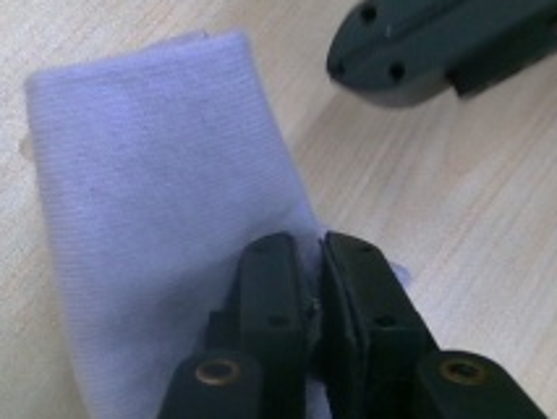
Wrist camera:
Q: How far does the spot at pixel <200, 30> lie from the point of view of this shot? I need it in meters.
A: 0.129 m
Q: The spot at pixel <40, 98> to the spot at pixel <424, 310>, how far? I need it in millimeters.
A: 107 mm
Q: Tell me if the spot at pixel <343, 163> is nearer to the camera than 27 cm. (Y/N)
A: Y
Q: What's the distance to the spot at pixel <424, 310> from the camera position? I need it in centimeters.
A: 14.4 cm
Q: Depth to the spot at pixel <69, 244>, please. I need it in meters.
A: 0.074 m
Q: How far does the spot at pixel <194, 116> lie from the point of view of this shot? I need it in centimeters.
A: 7.8 cm
